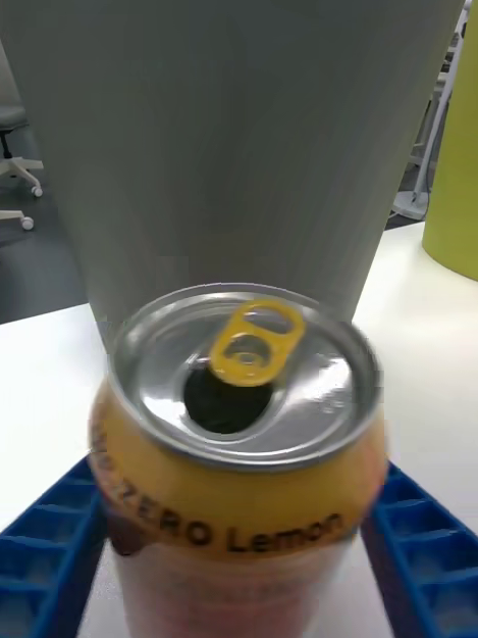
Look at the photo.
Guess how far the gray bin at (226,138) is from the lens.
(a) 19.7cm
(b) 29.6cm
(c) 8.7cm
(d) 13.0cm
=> (d)
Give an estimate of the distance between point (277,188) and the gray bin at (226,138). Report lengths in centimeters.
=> 2.5cm
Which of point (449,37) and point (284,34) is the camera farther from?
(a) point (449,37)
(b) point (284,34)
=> (a)
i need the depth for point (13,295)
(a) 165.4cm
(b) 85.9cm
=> (a)
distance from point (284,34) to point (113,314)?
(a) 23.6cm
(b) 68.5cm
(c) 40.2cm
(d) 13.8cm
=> (d)
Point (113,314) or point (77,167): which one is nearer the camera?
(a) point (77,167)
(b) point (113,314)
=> (a)
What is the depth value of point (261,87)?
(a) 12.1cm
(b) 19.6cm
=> (a)
